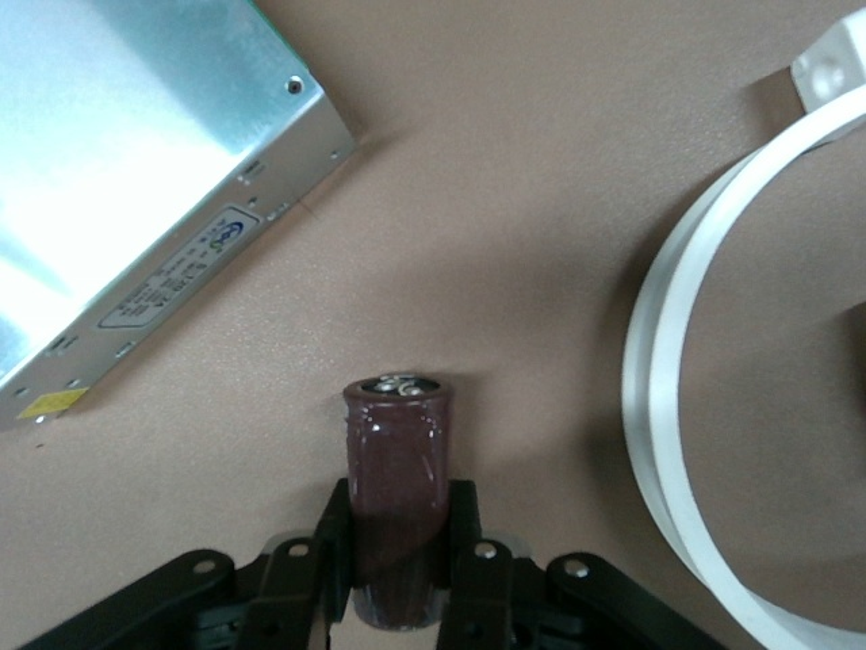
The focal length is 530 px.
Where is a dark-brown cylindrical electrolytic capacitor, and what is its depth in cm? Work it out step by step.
Pixel: (398, 420)
Endpoints: (351, 502), (448, 502)
Size in pixels = 448 - 351 = 97 px
Physical size: about 2.5 cm
Depth = focal length * physical size / size in pixels = 530 * 2.5 / 97 = 13.7 cm
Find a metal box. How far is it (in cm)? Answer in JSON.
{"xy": [167, 127], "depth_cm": 12.2}
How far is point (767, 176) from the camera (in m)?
0.129
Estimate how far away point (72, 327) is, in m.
0.126
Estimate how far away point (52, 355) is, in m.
0.130
